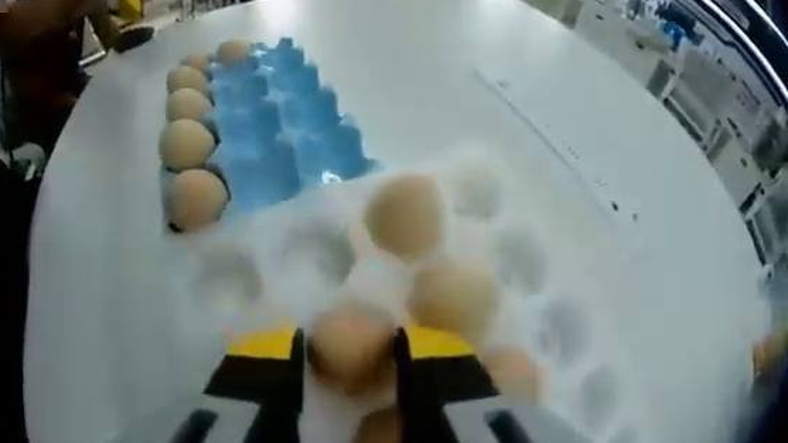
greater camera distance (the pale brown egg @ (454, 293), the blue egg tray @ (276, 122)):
the blue egg tray
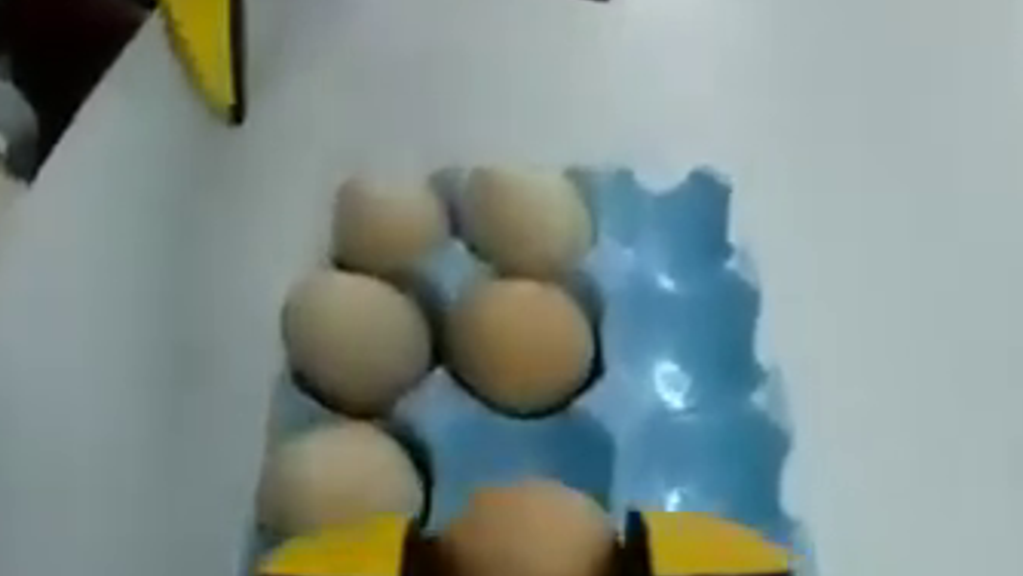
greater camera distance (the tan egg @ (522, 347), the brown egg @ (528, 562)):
the tan egg
